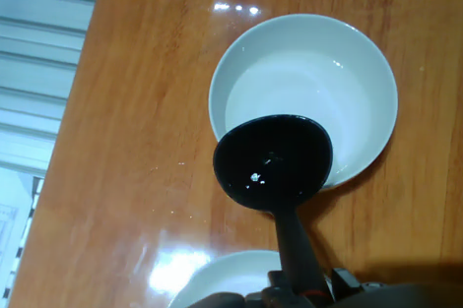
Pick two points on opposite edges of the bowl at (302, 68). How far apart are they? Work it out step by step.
True size ≈ 17.8 cm
Edge pixels: (224, 55), (392, 131)
Size in the image = √((392 - 224)² + (131 - 55)²) = 184 px
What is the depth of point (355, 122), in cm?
48.0
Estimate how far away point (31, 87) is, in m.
0.539
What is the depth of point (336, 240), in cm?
47.9
